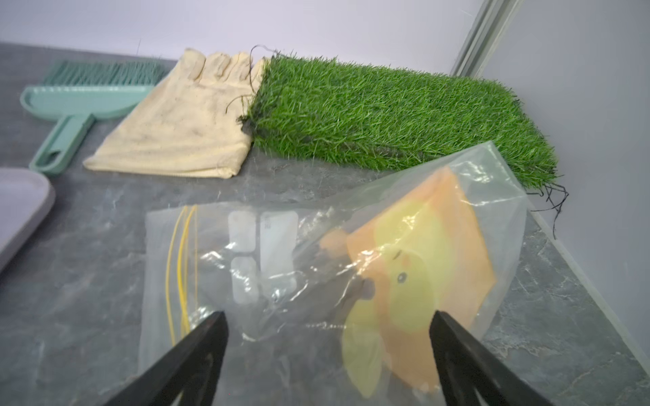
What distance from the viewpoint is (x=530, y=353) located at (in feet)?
0.511

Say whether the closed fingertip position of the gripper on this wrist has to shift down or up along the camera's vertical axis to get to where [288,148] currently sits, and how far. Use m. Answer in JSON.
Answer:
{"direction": "up", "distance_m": 0.098}

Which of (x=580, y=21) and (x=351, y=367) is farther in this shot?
(x=580, y=21)

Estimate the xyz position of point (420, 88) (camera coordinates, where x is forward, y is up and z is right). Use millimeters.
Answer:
(296, 132, 123)

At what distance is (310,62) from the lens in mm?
302

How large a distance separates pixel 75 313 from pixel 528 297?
0.321 metres

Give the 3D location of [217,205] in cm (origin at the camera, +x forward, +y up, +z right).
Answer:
(20.2, -0.6, -9.6)

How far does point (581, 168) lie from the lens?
250mm

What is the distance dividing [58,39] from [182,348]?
1.696ft

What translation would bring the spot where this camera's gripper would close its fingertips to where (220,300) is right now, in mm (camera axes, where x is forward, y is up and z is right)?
(61, -15, -73)

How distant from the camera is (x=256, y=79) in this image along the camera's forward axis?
0.338 m

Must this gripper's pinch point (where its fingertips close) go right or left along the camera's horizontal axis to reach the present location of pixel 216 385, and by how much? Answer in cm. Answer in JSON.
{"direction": "left", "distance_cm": 4.3}

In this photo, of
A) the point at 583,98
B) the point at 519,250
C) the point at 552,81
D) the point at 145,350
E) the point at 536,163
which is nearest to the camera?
the point at 145,350

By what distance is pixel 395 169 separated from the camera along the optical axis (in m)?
0.234

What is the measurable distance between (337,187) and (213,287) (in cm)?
13.1

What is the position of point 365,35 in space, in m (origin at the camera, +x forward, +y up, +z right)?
(0.353, 0.235, 0.062)

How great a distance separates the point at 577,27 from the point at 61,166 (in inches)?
22.53

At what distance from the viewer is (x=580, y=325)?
6.74 inches

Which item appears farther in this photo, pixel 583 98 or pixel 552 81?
pixel 552 81

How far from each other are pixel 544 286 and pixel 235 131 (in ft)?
1.063

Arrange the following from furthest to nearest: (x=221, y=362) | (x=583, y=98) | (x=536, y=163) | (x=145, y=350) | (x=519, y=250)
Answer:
(x=583, y=98) > (x=536, y=163) > (x=519, y=250) > (x=145, y=350) > (x=221, y=362)

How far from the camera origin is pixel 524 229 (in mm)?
210

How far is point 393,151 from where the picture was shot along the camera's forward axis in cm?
22.3

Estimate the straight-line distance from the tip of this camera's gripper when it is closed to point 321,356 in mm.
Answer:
61

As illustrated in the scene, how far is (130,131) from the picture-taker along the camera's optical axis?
245 mm

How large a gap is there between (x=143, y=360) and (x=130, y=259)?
6.8 centimetres

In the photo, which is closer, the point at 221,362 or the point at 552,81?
the point at 221,362
